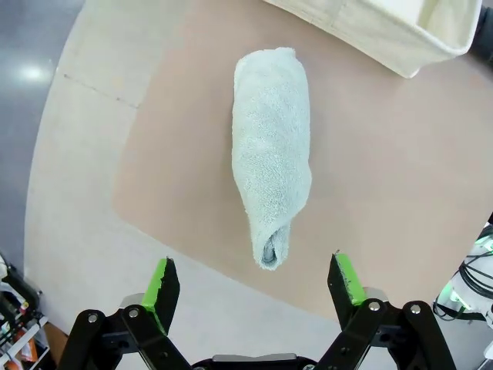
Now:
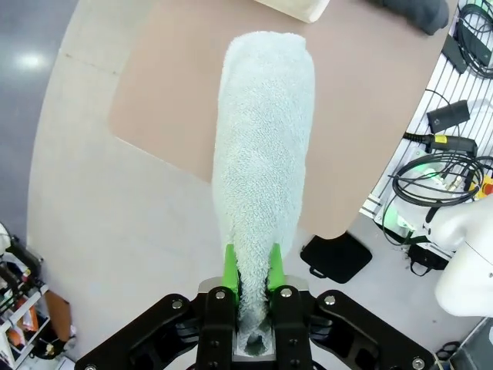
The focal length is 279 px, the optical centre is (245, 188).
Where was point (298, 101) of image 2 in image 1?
moved
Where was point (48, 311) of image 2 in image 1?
[48, 342]
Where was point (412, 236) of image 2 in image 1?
[465, 311]
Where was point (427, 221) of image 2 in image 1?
[491, 310]
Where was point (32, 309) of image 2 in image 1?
[31, 341]
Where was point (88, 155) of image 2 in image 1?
[89, 189]
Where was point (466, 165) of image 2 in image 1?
out of view
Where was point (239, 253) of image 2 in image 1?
moved
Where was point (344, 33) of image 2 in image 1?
[445, 94]
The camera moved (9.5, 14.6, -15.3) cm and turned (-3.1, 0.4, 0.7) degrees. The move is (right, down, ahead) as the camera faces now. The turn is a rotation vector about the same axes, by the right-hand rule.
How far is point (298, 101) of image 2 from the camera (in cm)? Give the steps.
Same point in image 1: it moved, so can't triangulate
Depth ~ 17.7 cm
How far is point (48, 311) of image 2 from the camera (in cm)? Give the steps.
Same point in image 1: (48, 342)
Lens distortion: too large to triangulate
Depth ~ 207.7 cm
